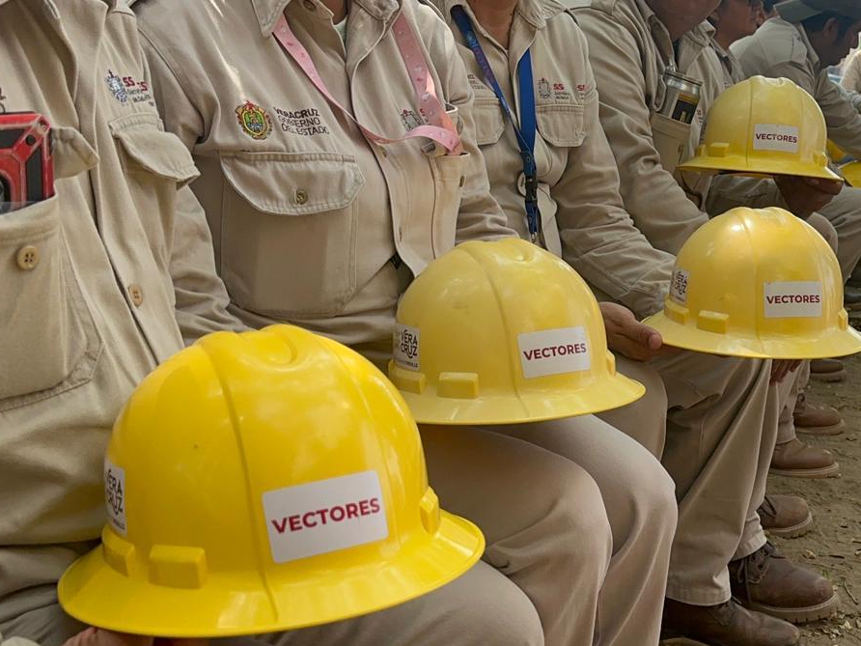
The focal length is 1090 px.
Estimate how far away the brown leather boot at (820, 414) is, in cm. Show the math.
Opposite edges: (794, 406), (843, 430)
Real size ≈ 23.6 cm
Size in pixels = √((843 − 794)² + (430 − 406)²) = 55 px
Distance = focal length × real size / size in pixels = 1090 × 23.6 / 55 = 467.7 cm
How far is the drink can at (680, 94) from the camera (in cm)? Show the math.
Opposite edges: (685, 75), (670, 119)
Real size ≈ 15.3 cm
Size in pixels = √((685 − 670)² + (119 − 75)²) = 46 px
Distance = focal length × real size / size in pixels = 1090 × 15.3 / 46 = 362.5 cm
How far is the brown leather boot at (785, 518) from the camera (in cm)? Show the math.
Opposite edges: (759, 516), (813, 516)
Real size ≈ 18.5 cm
Size in pixels = 813 − 759 = 54 px
Distance = focal length × real size / size in pixels = 1090 × 18.5 / 54 = 373.4 cm
